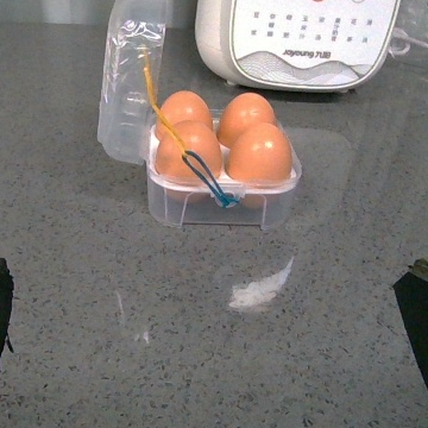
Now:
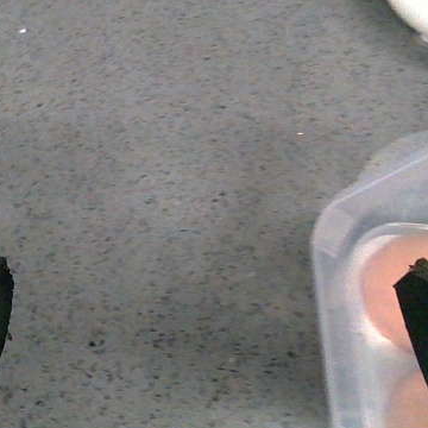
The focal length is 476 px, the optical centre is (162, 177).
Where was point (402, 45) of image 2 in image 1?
[216, 86]
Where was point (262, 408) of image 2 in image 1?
[103, 193]
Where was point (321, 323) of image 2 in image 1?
[141, 165]
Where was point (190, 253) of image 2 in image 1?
[76, 148]
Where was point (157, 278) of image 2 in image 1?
[55, 156]
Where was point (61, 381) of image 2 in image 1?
out of view
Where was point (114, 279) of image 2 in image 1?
[31, 156]
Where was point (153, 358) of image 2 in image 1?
[48, 178]
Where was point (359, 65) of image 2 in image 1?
hidden
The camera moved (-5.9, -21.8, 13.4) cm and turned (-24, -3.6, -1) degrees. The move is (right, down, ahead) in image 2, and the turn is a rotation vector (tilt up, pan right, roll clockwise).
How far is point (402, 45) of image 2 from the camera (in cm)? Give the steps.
In image 1: (216, 86)
Lens distortion: small
Corrected for the turn = (216, 86) rotated by (24, 3.6, 1) degrees = (265, -155)
Disparity in y = -155 - 45 = -200 px
Pixels from centre = -155 - 177 = -332 px
Depth = (focal length * move down - pixels from centre * move ahead) / disparity = (476 * (-21.8) - (-332) * 13.4) / (-200) = (-10376.8 - (-4448.8)) / (-200) = -5928 / (-200) = 29.6 cm
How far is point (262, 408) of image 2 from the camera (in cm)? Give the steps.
In image 1: (103, 193)
Lens distortion: small
Corrected for the turn = (103, 193) rotated by (24, 3.6, 1) degrees = (132, -16)
Disparity in y = -16 - 408 = -424 px
Pixels from centre = -16 - 177 = -193 px
Depth = (focal length * move down - pixels from centre * move ahead) / disparity = (476 * (-21.8) - (-193) * 13.4) / (-424) = (-10376.8 - (-2586.2)) / (-424) = -7790.6 / (-424) = 18.4 cm
